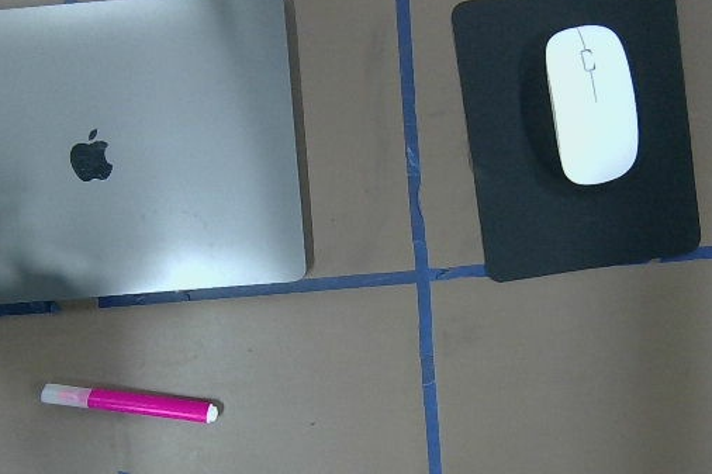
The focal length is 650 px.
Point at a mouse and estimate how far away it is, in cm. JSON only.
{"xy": [588, 69], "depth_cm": 46.2}
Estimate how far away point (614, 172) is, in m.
0.476
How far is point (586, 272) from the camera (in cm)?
50.2
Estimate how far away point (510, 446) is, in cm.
51.6
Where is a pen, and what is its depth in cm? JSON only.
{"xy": [85, 398], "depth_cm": 50.5}
